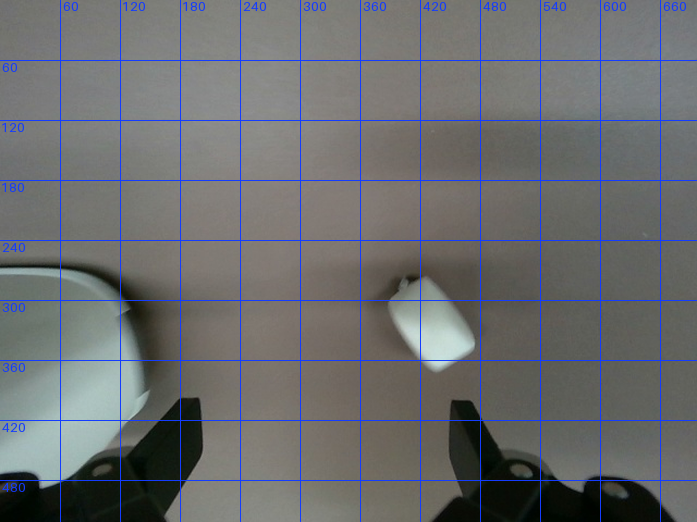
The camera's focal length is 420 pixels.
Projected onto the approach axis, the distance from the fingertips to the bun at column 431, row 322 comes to 11.6 centimetres.
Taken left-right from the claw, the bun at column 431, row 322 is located 6.3 centimetres to the right.
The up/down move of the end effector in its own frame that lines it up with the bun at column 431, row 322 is 1.5 centimetres up.
